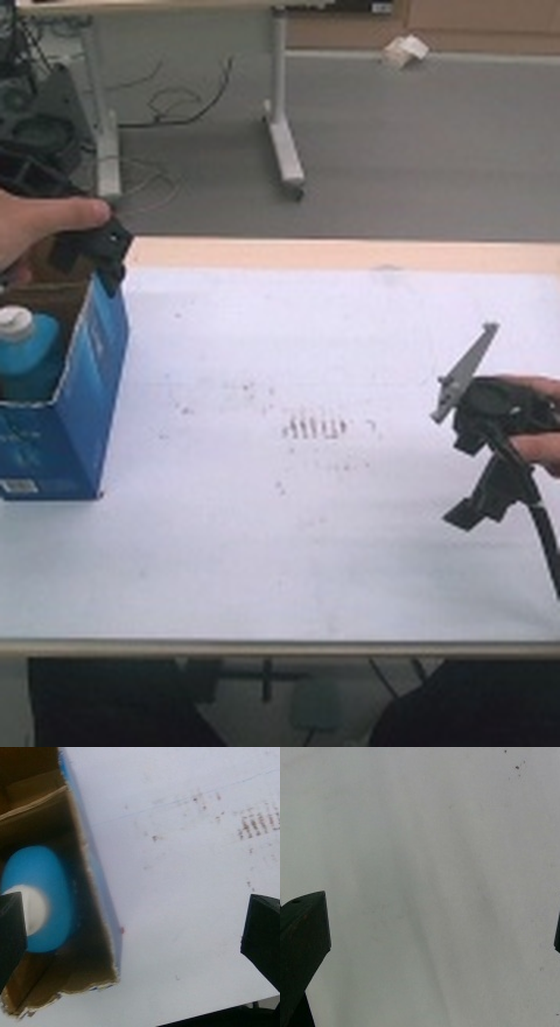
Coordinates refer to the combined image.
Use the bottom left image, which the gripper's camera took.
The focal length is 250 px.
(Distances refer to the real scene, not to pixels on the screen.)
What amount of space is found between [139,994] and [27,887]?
259mm

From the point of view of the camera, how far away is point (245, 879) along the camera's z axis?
0.37 m

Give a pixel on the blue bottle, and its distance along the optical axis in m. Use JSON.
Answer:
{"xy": [37, 898], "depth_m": 0.165}

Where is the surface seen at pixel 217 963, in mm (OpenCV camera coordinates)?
(107, 107, 370)

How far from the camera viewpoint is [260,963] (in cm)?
9.4

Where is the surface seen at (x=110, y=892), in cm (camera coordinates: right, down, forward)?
(-4.3, 0.7, 35.2)

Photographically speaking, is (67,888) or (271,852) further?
(271,852)

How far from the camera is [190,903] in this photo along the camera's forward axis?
1.192ft

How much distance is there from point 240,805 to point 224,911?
0.14 m

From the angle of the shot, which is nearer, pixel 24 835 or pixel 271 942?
pixel 271 942

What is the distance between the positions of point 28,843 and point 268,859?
0.32 metres

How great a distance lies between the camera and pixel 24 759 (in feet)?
0.94

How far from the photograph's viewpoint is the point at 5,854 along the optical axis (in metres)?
0.25

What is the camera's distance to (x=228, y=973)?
1.221 ft

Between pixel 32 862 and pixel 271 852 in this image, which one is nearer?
pixel 32 862

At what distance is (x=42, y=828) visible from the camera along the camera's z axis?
0.24 metres

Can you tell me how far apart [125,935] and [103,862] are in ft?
0.35

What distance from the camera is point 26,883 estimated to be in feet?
0.56
